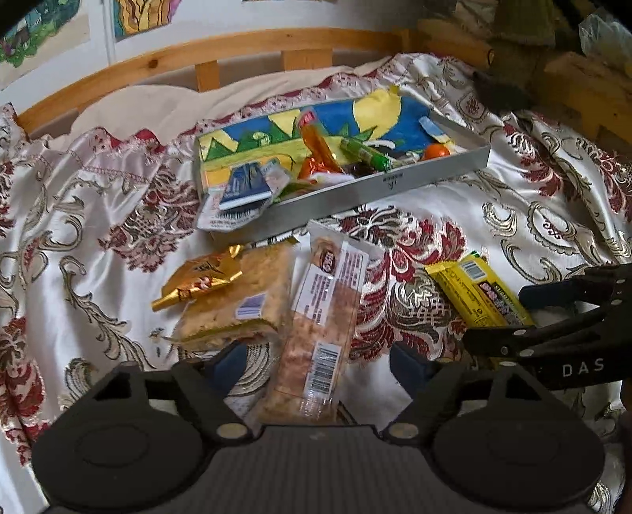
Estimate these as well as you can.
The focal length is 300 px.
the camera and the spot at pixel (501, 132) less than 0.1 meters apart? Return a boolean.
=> false
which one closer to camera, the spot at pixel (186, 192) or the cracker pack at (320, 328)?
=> Pretty sure it's the cracker pack at (320, 328).
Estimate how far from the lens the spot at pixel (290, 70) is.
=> The depth is 0.527 meters.
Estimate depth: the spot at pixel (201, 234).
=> 0.271 meters or so.
